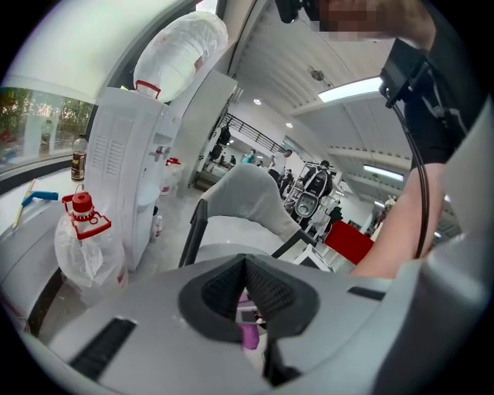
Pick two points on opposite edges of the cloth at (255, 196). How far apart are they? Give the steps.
Real span ~ 26.5 cm
Opposite edges: (248, 219), (264, 171)
Apparent span = sqrt((264 - 248)**2 + (219 - 171)**2) = 51 px
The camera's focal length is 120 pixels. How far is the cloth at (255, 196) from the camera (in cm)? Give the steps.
Distance from the camera = focal length * real span / apparent span = 120 * 26.5 / 51 = 62.4 cm
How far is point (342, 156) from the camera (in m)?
3.160
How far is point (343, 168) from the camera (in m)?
3.811
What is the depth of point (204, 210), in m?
0.268
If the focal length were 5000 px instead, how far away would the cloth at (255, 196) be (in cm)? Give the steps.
Distance from the camera = focal length * real span / apparent span = 5000 * 26.5 / 51 = 2598.0 cm
